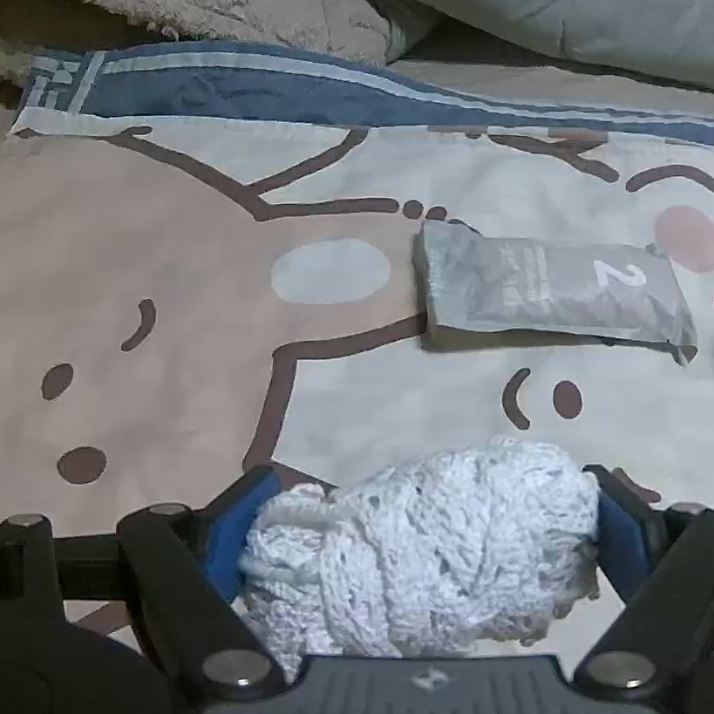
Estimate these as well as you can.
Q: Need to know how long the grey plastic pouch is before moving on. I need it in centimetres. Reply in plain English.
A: 13.9 cm, roughly.
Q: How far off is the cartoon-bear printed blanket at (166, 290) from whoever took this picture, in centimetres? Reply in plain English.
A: Looks like 33.3 cm.
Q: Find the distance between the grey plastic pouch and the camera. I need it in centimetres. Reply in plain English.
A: It's 33.2 cm away.
